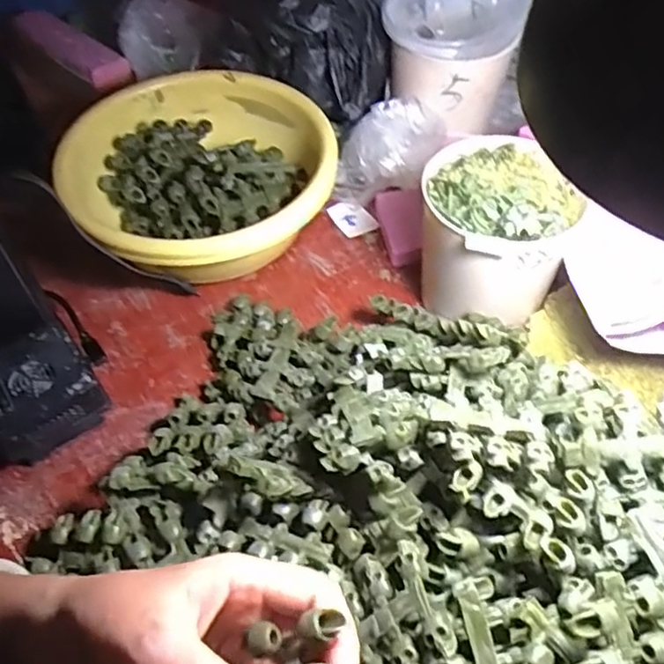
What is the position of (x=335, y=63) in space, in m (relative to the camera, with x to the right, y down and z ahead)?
(0.003, -0.247, 0.586)

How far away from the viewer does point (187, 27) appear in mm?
656

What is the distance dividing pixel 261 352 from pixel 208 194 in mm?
136

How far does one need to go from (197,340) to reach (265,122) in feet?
0.736

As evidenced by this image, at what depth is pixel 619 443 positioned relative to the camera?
32.9cm

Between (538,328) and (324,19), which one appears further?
(324,19)

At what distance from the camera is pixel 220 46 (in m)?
0.618

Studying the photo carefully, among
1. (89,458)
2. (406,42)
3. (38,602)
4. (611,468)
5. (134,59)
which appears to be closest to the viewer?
(38,602)

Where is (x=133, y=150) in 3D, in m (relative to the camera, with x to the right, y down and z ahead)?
(-0.173, -0.158, 0.554)

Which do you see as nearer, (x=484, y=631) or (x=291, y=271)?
(x=484, y=631)

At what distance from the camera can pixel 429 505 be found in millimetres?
350

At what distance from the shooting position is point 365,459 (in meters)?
0.353

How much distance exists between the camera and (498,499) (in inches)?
12.43

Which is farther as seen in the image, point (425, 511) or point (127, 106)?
point (127, 106)

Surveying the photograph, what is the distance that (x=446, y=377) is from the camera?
0.405 metres

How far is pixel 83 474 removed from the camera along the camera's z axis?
1.463ft

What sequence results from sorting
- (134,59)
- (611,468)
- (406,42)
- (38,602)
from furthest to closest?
1. (134,59)
2. (406,42)
3. (611,468)
4. (38,602)

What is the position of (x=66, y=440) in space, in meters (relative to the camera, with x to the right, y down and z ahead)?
(-0.190, 0.078, 0.455)

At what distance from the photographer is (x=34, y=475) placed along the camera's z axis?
446mm

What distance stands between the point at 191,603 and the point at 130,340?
0.289 meters

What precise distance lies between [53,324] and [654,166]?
0.412 metres

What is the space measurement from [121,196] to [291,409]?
263mm

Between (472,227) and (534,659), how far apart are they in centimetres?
25.4
